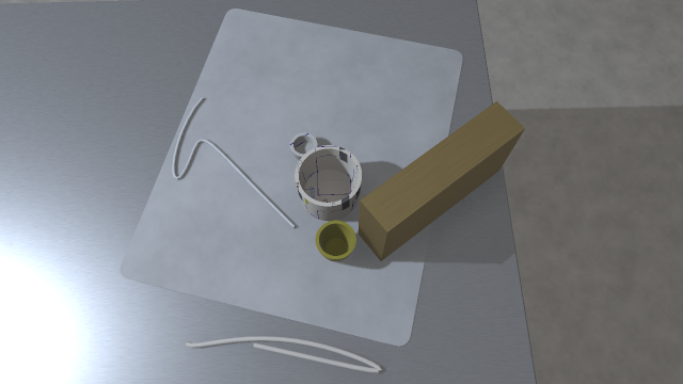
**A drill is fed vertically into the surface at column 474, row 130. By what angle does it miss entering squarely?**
0°

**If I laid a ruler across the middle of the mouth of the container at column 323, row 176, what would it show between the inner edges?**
0.069 meters

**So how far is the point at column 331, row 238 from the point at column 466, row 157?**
0.187 meters

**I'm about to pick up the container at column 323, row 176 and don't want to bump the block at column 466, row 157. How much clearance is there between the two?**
0.024 meters

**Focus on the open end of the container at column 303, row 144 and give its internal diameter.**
0.026 meters

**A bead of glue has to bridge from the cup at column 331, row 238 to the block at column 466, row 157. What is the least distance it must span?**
0.010 meters

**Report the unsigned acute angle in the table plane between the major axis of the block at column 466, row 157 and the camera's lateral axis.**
38°

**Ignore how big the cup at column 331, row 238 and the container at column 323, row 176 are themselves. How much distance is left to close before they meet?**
0.012 meters

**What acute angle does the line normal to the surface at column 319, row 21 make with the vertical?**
3°

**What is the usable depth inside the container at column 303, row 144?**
0.013 meters

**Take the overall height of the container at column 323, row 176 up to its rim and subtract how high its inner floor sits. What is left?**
0.053 meters

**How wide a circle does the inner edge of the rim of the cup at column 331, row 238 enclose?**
0.039 meters

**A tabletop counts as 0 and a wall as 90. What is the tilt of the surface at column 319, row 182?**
0°

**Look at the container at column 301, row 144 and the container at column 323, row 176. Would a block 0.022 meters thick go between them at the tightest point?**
no

